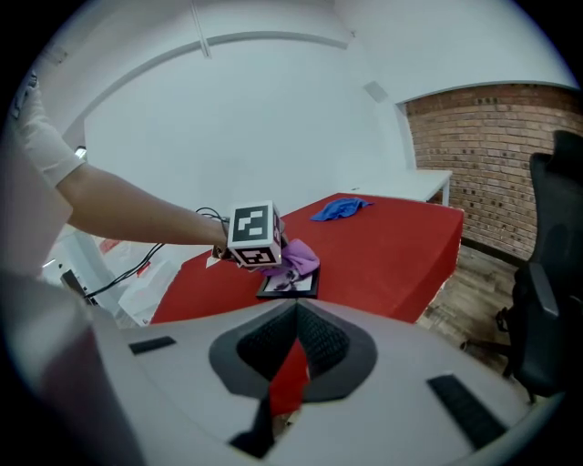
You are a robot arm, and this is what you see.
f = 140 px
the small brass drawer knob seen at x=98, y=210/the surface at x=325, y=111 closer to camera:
Small brass drawer knob not found
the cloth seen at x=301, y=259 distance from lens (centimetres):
32.9
